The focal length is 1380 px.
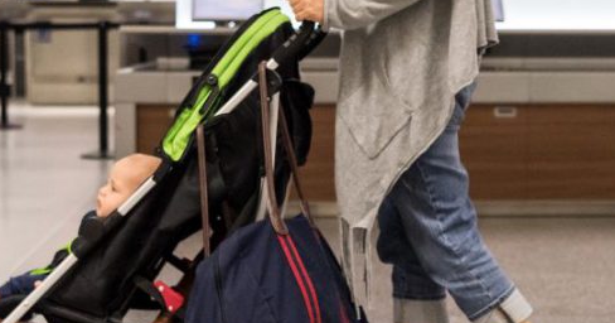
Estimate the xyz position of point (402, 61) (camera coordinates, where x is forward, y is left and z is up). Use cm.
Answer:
(260, -18, 19)

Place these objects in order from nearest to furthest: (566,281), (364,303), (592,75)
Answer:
(364,303), (566,281), (592,75)

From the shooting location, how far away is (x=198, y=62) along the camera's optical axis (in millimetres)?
6630

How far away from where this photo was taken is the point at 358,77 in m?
2.64

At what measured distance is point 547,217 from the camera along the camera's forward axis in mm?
6700

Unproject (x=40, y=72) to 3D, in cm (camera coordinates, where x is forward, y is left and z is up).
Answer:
(1550, 300, 100)

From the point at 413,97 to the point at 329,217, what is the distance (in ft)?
13.3

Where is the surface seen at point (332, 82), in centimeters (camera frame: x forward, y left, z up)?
(634, -11, 36)

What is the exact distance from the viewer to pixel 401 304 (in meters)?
2.81

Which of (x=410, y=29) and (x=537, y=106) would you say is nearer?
(x=410, y=29)

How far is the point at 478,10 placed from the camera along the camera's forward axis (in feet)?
8.71

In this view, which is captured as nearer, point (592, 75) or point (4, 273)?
point (4, 273)

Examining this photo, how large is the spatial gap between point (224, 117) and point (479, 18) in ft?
1.72

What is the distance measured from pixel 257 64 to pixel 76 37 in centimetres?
1298

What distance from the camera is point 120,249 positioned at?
2.70 meters

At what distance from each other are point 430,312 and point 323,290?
0.32 meters

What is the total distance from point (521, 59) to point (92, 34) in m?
9.16

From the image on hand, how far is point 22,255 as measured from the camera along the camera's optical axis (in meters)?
5.40

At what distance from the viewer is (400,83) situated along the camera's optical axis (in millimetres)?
2584

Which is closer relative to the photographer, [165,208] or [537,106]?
[165,208]

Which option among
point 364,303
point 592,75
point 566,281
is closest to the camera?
point 364,303

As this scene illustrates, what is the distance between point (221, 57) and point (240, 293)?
0.48 metres

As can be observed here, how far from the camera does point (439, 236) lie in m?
2.63
